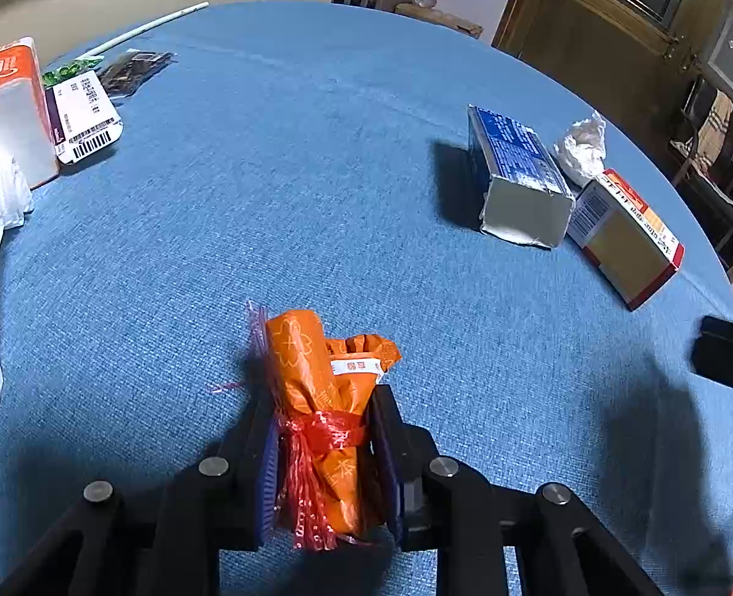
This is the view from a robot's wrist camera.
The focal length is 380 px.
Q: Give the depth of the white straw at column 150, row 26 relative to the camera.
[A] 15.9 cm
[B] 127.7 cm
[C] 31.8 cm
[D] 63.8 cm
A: C
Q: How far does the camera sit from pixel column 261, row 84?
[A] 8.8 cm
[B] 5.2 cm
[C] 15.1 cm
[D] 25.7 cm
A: D
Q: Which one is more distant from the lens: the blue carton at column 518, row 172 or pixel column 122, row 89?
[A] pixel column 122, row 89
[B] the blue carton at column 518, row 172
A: A
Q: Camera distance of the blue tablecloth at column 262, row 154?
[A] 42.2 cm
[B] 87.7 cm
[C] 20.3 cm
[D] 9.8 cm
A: C
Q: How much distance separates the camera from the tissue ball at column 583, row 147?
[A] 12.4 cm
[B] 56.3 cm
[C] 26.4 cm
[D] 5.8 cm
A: C
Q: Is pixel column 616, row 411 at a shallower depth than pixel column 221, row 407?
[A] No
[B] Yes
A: A
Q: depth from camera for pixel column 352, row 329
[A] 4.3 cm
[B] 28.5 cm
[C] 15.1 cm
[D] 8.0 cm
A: C
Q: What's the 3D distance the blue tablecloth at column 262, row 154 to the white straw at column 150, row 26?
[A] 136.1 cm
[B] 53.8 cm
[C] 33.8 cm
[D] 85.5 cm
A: C
